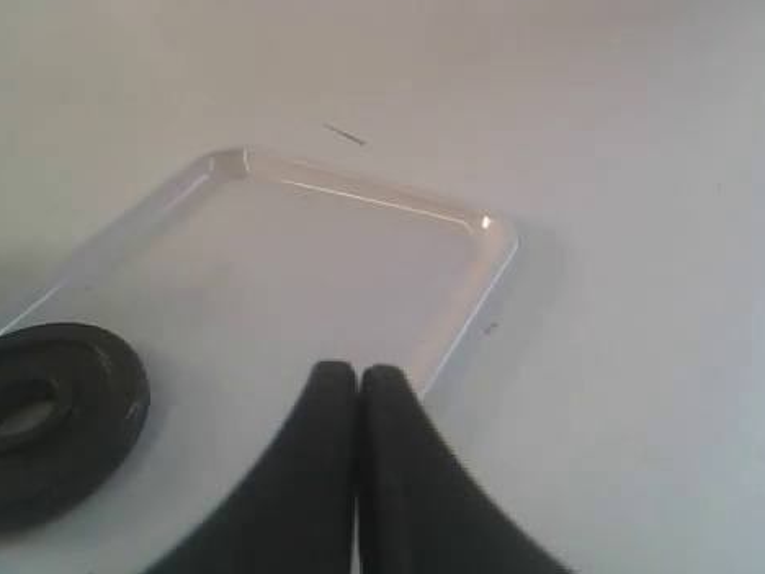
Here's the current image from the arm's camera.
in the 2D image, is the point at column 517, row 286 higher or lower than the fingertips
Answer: higher
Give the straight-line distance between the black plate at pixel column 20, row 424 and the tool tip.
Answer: ~10.0 inches
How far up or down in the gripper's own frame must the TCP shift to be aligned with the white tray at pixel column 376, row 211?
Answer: 3.2 inches down
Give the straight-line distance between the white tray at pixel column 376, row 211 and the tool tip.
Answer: ~11.9 inches
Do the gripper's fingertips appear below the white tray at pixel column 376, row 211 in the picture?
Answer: yes
